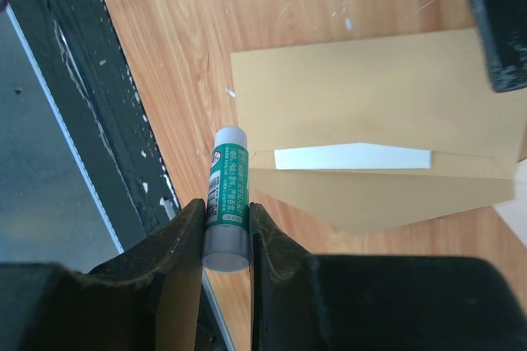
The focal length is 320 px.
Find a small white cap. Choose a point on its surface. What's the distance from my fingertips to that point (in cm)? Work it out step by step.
Where the fingertips would meet: at (226, 207), depth ≈ 14.9 cm
Small white cap: at (225, 249), depth ≈ 12.4 cm
Forward = object depth - fingertip depth = 12.4 - 14.9 = -2.5 cm
Right of the fingertips ≈ 0.1 cm
Down from the fingertips ≈ 1.3 cm
Straight-line distance = √(forward² + right² + down²) = √((-2.5)² + 0.1² + 1.3²) = 2.8 cm
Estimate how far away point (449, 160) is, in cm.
25.5
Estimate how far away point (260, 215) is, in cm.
12.1
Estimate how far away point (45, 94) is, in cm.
38.2
